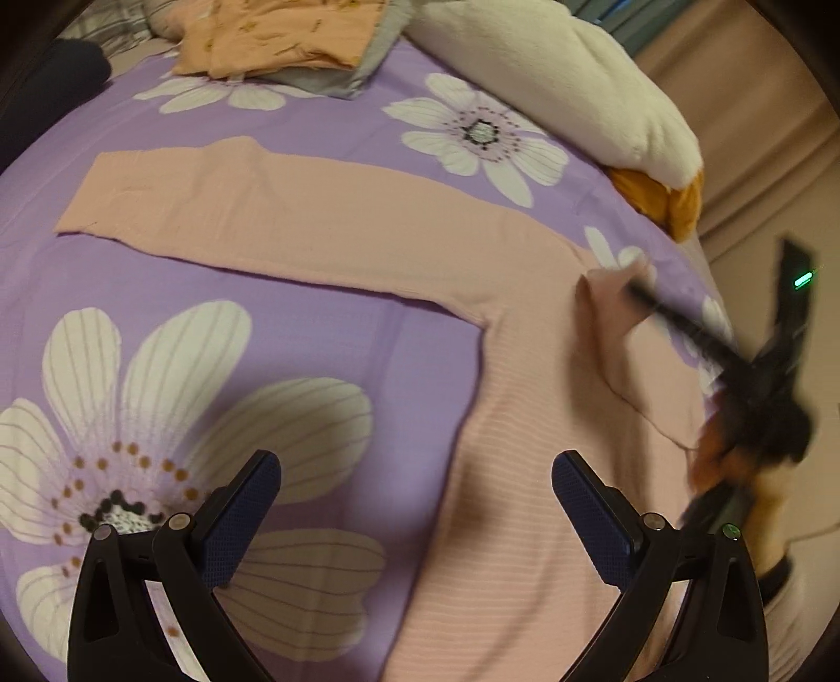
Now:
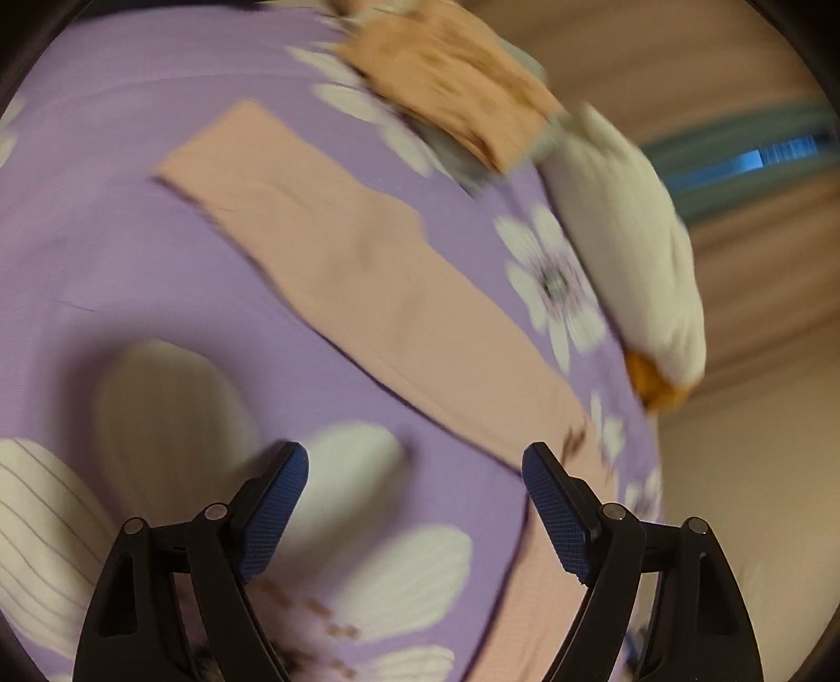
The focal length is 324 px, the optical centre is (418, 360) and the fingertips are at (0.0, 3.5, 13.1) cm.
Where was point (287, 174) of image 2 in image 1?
[134, 178]
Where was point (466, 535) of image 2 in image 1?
[357, 387]
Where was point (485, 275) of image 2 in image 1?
[363, 150]
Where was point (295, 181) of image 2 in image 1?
[140, 179]
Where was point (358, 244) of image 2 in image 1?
[191, 188]
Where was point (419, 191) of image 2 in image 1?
[277, 121]
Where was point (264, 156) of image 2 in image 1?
[117, 179]
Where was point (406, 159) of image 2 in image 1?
[258, 106]
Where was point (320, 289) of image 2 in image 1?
[162, 230]
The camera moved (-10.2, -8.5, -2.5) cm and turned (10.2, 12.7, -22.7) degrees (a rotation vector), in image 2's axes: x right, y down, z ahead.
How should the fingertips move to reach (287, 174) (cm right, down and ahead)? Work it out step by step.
Same point in image 1: (134, 178)
Lens distortion: too large to triangulate
Estimated depth ≈ 15.4 cm
Right of the camera ≈ -7.6 cm
Down from the camera ≈ -10.7 cm
From the fingertips = (right, down, depth) − fingertips = (-7.6, -10.7, 15.4) − (0.0, 3.5, 13.1) = (-7.6, -14.2, 2.3) cm
Is that point where the fingertips would close? no
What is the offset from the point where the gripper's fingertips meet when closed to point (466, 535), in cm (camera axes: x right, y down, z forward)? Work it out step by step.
Same point in image 1: (357, 387)
Lens distortion: significant, but it mostly cancels in the depth
Without the rotation = (357, 387) rotated by (-10.2, -12.7, 22.7) degrees = (259, 406)
Disparity in x = 259 − 466 = -207 px
Pixels from centre = 259 − 418 = -159 px
Depth = (focal length × move right − pixels from centre × move ahead) ÷ disparity = (324 × (-10.2) − (-159) × (-2.5)) ÷ (-207) = (-3304.8 − 397.5) ÷ (-207) = -3702.3 ÷ (-207) = 17.9 cm
Right of the camera ≈ 3.0 cm
Down from the camera ≈ 10.9 cm
From the fingertips = (right, down, depth) − fingertips = (3.0, 10.9, 17.9) − (0.0, 3.5, 13.1) = (3.0, 7.4, 4.8) cm
Is that point where the fingertips would close? no
